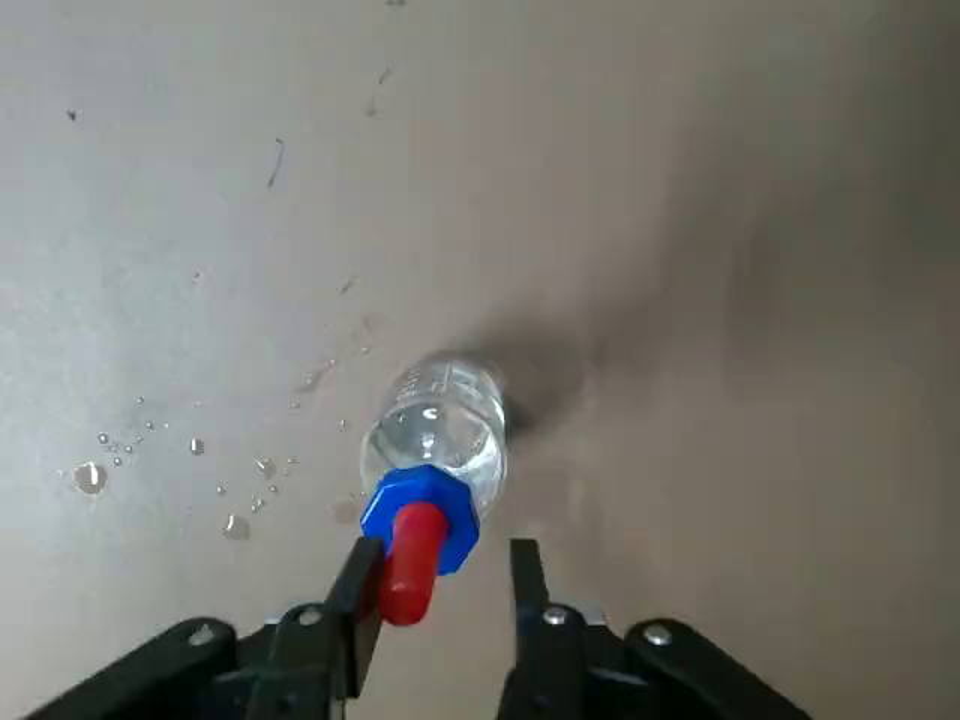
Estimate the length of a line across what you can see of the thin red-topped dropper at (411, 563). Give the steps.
True span ≈ 1.3 cm
Opposite edges: (388, 557), (437, 570)
Apparent span = √((437 - 388)² + (570 - 557)²) = 51 px
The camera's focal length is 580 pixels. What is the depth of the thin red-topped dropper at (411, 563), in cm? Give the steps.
Depth = focal length · true span / apparent span = 580 · 1.3 / 51 = 14.8 cm
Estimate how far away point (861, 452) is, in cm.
28.3
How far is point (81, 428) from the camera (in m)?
0.28
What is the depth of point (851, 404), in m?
0.28
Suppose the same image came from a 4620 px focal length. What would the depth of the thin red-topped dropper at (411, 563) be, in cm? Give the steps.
Depth = focal length · true span / apparent span = 4620 · 1.3 / 51 = 117.8 cm
